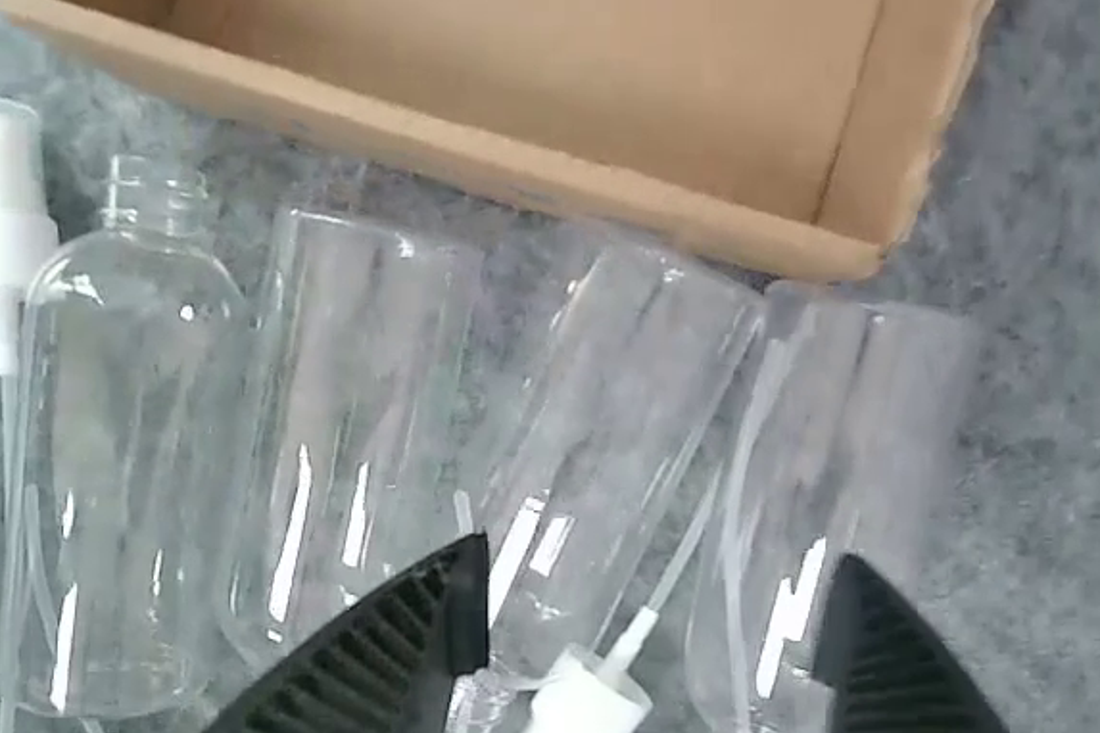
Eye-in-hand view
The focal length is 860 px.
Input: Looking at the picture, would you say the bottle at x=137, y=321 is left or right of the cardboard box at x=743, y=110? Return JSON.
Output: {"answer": "left"}
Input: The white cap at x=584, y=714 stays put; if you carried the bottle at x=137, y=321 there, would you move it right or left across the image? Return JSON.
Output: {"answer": "right"}
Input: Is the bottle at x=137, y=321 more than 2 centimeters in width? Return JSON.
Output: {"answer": true}
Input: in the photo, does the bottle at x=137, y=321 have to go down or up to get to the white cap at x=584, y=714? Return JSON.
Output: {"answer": "down"}
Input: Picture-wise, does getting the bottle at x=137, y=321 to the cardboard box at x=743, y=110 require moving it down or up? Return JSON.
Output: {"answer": "up"}
